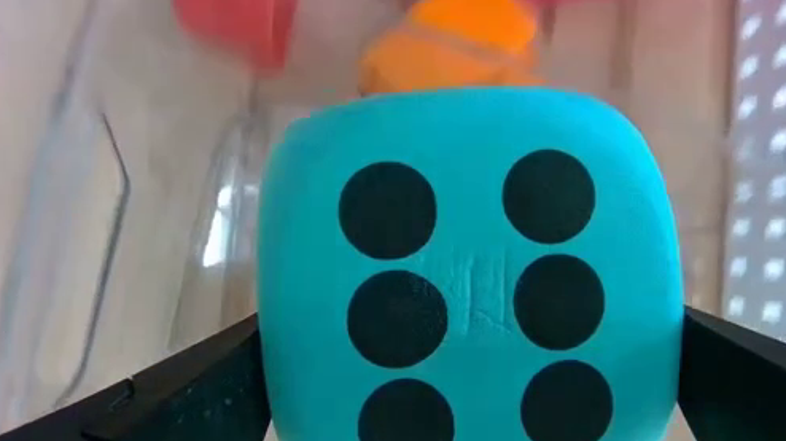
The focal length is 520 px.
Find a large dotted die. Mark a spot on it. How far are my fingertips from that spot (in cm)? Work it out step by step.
Where the fingertips would meet: pixel (485, 338), depth ≈ 10.9 cm
Large dotted die: pixel (466, 300), depth ≈ 9.1 cm
Forward = object depth - fingertip depth = 9.1 - 10.9 = -1.8 cm
Right of the fingertips ≈ -0.5 cm
Down from the fingertips ≈ -1.0 cm
Total distance = √(forward² + right² + down²) = √((-1.8)² + (-0.5)² + (-1.0)²) = 2.1 cm
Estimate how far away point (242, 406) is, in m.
0.087
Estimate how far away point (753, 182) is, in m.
0.252
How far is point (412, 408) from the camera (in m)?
0.092
